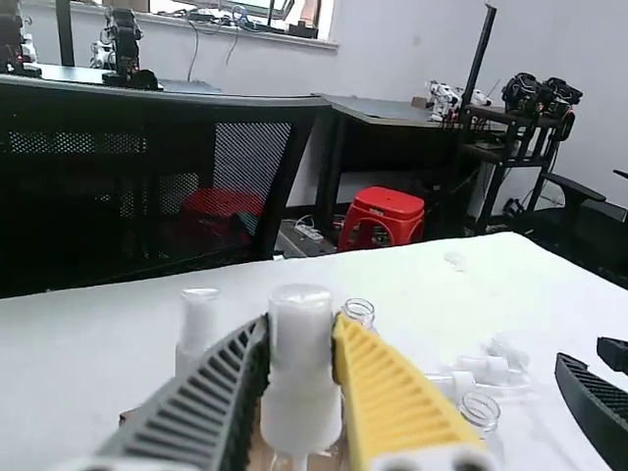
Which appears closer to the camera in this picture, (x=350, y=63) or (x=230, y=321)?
(x=230, y=321)

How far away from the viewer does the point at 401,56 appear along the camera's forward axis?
8.143 feet

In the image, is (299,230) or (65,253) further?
(299,230)

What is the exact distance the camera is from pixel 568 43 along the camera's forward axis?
2476 millimetres

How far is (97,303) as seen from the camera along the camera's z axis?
467mm

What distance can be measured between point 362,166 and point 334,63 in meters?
0.562

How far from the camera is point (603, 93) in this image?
7.728 feet

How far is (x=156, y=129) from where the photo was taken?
56.7cm

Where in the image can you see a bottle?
(300, 364)

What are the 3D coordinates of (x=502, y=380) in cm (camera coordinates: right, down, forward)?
(16.8, 12.8, 39.8)

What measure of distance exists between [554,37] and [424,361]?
9.096 feet

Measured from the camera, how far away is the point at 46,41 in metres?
1.790

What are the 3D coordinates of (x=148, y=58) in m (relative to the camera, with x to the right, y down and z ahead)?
(-0.741, -0.792, 1.976)

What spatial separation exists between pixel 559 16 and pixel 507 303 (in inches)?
104.11

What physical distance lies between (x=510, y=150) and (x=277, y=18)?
4.147 ft

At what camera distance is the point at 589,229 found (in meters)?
1.624

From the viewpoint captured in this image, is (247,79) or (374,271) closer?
(374,271)

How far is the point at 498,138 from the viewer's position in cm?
213.1
